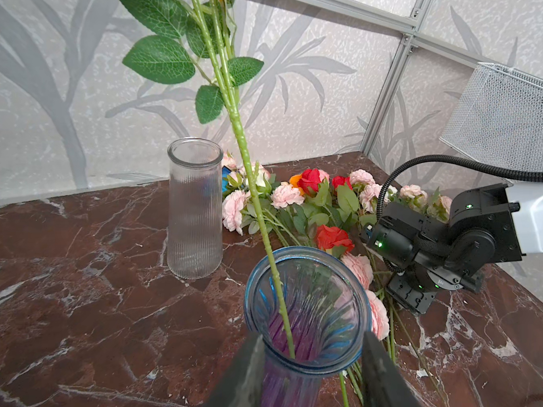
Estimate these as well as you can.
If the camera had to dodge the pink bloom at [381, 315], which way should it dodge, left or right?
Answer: left
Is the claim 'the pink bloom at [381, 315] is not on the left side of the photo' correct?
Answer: yes
